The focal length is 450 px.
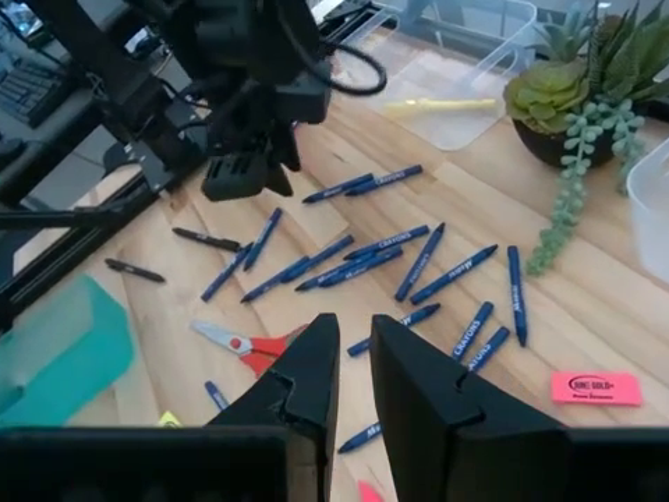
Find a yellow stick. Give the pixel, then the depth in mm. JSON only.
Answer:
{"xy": [439, 103], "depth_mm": 519}

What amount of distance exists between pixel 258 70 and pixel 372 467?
0.298 metres

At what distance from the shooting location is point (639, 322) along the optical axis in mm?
316

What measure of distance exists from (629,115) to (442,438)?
362 mm

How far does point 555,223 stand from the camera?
37.8 centimetres

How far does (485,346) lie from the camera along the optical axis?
0.346 m

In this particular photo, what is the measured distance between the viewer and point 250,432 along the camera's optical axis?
1.36 inches

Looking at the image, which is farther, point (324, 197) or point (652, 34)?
point (324, 197)

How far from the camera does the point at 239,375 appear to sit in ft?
1.403

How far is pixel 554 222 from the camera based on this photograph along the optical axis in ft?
1.246

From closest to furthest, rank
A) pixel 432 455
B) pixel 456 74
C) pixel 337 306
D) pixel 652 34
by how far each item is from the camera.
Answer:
pixel 432 455 → pixel 652 34 → pixel 337 306 → pixel 456 74

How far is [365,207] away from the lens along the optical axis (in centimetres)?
48.8

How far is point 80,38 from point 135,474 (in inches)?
24.29

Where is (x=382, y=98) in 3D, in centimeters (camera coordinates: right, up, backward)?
(6.1, 19.6, -58.4)

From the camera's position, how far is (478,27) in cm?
53.2

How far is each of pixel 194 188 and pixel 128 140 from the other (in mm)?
113

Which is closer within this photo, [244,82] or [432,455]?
[432,455]

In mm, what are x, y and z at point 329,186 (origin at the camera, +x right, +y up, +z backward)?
(-6, 76, -531)
